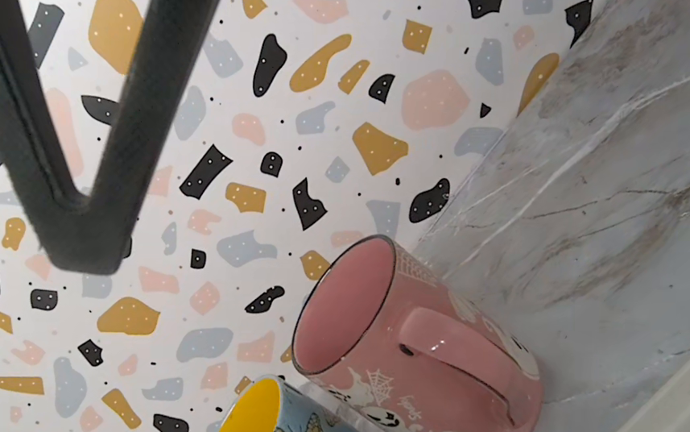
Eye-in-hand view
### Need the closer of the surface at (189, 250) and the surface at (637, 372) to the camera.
The surface at (637, 372)

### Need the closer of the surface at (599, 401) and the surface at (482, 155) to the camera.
The surface at (599, 401)

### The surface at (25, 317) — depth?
488 millimetres

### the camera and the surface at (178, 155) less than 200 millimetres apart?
No

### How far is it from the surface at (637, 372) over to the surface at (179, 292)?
386 millimetres

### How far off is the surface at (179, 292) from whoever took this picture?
528 millimetres

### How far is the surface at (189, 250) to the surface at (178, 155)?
88 millimetres

